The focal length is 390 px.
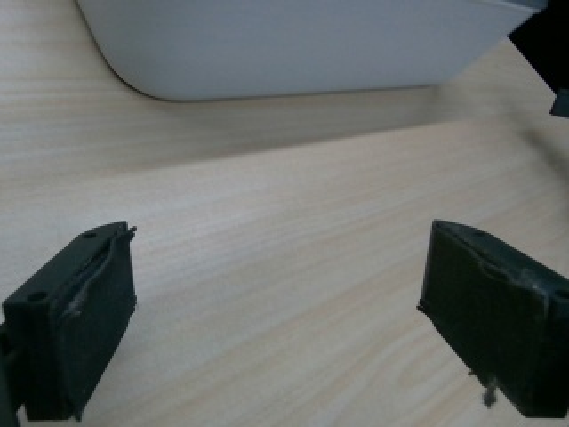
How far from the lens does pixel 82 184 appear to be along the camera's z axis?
5.16 inches

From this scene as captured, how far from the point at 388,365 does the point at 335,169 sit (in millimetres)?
101

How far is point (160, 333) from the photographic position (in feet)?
0.400

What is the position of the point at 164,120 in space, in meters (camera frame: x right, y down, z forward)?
(-0.053, -0.041, 0.165)

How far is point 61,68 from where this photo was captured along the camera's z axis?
149 mm

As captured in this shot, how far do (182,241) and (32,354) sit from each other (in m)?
0.084

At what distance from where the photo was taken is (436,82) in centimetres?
32.1

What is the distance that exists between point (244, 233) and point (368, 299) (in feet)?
0.217

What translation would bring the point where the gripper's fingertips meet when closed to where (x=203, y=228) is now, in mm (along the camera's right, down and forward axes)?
(-31, -2, 36)

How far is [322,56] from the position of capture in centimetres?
19.2

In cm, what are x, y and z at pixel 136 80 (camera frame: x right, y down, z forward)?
(-6.2, -5.5, 15.6)

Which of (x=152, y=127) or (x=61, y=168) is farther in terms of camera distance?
(x=152, y=127)

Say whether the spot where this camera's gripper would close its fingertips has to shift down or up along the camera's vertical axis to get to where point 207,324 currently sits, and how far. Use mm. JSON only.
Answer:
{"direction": "down", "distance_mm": 31}

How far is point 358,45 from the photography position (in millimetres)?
198

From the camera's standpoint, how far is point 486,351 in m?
0.079

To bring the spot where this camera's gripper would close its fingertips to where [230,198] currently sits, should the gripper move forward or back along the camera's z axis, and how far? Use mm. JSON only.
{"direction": "forward", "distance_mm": 51}

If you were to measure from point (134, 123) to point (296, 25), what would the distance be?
7.8 cm

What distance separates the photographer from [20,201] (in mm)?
117

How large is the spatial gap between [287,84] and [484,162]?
203mm

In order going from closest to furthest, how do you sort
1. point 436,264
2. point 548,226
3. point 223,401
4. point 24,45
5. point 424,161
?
point 436,264 < point 223,401 < point 24,45 < point 424,161 < point 548,226

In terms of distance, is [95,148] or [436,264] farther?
[95,148]

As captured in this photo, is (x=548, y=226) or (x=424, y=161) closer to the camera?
(x=424, y=161)

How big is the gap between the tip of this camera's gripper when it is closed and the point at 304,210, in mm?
73

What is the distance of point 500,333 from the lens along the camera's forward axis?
0.075m

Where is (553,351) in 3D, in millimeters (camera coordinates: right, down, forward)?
(44, 23, 67)

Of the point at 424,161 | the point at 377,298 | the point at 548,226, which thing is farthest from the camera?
the point at 548,226
